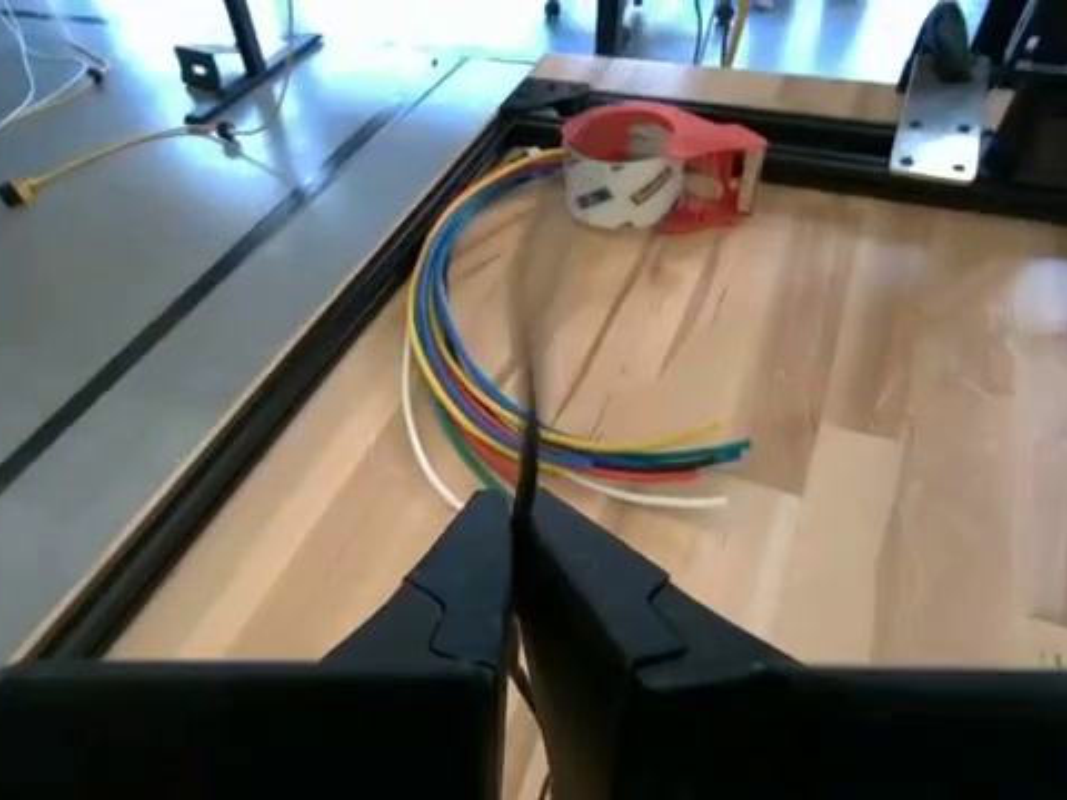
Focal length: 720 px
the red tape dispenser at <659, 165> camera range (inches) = 18
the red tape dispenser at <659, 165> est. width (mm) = 86
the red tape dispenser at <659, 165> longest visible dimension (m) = 0.13
